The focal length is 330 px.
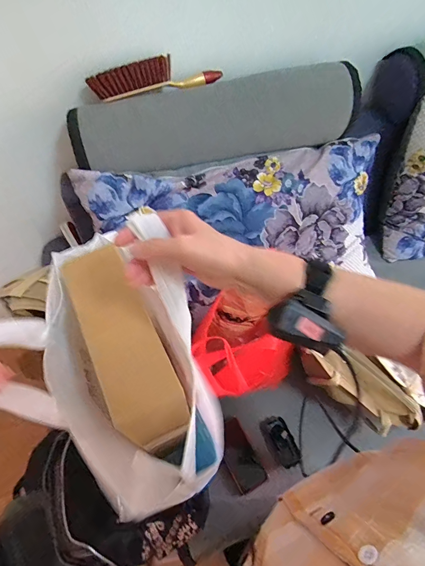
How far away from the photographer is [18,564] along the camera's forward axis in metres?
0.228

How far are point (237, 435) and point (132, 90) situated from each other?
0.898 meters

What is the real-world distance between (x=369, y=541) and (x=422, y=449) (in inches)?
3.37

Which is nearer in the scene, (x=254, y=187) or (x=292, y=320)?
(x=292, y=320)

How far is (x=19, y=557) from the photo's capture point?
0.230m

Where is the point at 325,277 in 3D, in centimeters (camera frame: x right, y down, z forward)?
(11.0, -0.5, 31.6)

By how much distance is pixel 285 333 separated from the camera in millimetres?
287

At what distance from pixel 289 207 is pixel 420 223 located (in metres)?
0.541

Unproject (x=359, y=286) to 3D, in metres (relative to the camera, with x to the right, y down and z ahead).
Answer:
(0.142, 0.004, 0.315)

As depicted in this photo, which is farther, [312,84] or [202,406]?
[312,84]

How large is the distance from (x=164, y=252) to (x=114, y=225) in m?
0.479

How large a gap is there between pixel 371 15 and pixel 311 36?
204 millimetres

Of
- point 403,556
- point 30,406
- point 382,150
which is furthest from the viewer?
point 382,150

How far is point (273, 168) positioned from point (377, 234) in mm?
570

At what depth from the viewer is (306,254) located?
0.918 meters

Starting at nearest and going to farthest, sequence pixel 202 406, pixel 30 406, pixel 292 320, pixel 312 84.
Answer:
pixel 292 320
pixel 30 406
pixel 202 406
pixel 312 84

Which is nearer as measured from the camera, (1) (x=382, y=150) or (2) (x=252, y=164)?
(2) (x=252, y=164)

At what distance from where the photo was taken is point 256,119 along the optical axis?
894mm

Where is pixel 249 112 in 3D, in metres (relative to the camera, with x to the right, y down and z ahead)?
(0.101, -0.464, 0.883)

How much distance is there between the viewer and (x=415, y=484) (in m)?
0.228

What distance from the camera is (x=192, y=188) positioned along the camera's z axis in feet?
2.631

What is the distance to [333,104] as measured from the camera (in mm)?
862

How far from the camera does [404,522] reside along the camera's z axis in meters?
0.212
